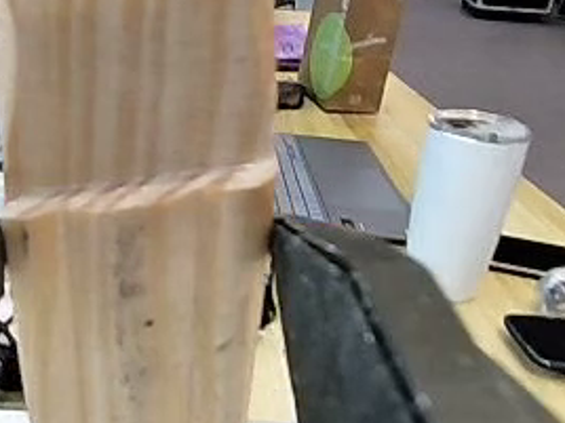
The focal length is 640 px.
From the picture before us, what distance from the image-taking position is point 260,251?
3.98 inches

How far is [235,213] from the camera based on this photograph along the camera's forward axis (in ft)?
0.319

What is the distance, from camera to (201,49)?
0.090 m

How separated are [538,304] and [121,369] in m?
0.654

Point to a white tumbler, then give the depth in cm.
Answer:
(466,198), 63.5 cm

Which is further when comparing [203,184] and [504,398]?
[203,184]

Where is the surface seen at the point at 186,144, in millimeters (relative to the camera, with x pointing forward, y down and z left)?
(94, -10, 14)

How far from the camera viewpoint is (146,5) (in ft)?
0.284

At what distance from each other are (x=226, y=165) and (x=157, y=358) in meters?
0.034

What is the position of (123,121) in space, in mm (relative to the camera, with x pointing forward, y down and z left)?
(91, -13, 23)

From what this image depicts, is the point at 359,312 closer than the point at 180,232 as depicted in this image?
Yes

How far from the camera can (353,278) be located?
75 mm

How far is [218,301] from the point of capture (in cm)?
10.1

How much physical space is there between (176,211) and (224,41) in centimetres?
2.6

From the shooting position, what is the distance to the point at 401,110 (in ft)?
4.314

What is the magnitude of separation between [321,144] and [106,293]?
96.9cm

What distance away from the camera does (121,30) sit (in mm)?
87
